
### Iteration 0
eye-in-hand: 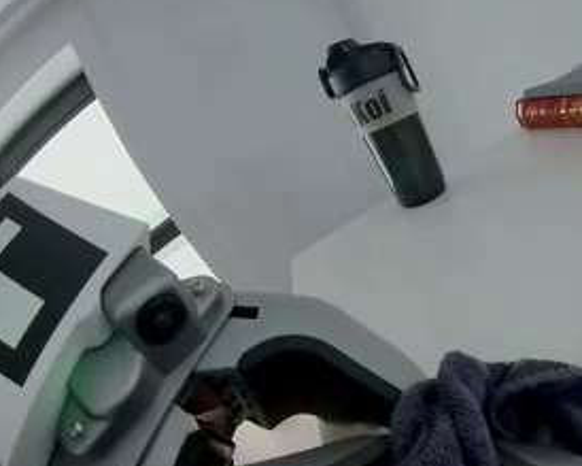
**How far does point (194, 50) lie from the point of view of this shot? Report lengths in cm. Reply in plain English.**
It's about 142.0 centimetres away.

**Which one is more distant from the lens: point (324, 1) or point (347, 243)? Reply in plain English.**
Point (324, 1) is deeper.

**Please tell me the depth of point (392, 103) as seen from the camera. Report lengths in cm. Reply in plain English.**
Around 35.0 centimetres.


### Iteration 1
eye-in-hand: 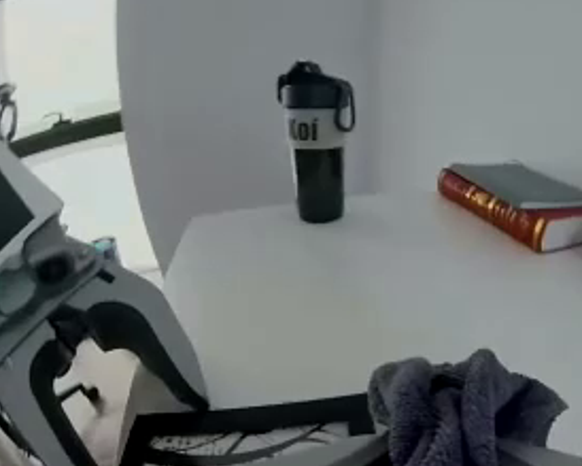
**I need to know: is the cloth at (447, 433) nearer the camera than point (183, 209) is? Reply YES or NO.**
YES


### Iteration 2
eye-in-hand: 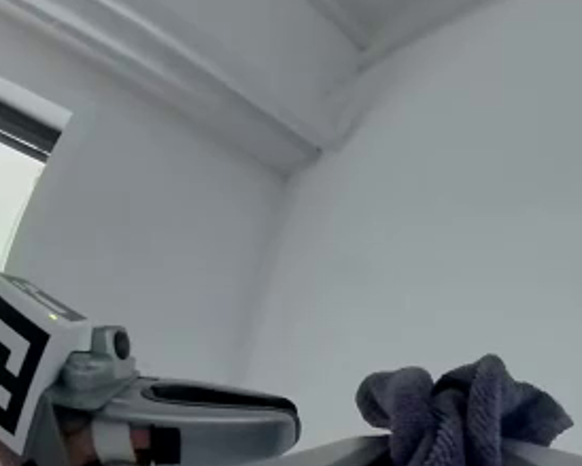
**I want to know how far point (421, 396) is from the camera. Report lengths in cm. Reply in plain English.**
Depth: 8.6 centimetres.

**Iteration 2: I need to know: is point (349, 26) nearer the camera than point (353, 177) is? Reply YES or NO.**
NO

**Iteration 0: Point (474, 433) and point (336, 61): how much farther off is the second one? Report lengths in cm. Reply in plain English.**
Looks like 30.1 centimetres.

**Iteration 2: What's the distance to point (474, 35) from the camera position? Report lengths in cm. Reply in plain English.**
Estimated at 101.4 centimetres.

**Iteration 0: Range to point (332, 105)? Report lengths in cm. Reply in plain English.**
Roughly 138.8 centimetres.

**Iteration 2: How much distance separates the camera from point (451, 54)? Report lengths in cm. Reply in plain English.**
Close to 108.5 centimetres.

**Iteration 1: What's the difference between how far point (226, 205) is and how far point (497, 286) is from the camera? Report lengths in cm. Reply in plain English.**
Around 130.1 centimetres, I think.

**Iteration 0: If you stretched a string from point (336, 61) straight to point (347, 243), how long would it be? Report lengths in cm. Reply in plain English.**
I get 22.6 centimetres.

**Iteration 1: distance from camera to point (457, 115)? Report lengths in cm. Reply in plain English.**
Depth: 74.3 centimetres.

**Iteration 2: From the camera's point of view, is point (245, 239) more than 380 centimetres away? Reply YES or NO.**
NO

